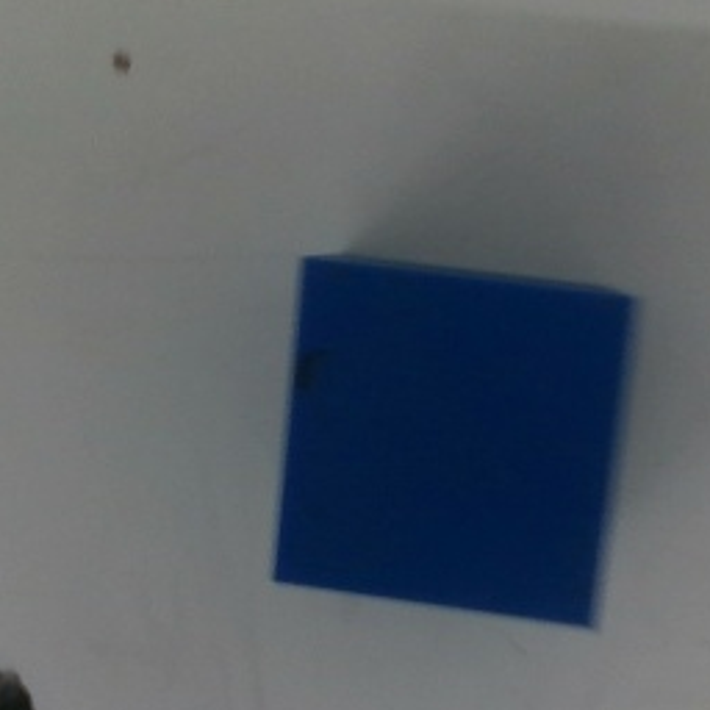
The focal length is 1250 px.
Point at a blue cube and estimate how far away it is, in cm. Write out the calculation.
Location: (456, 364)
Edge pixels: (429, 603), (470, 273)
Span in pixels = sqrt((470 - 429)^2 + (603 - 273)^2) = 333 px
Physical span: about 5.0 cm
Depth = focal length * physical span / span in pixels = 1250 * 5.0 / 333 = 18.8 cm
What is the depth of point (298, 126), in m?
0.226
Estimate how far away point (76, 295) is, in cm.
23.4
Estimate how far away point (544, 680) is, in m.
0.234
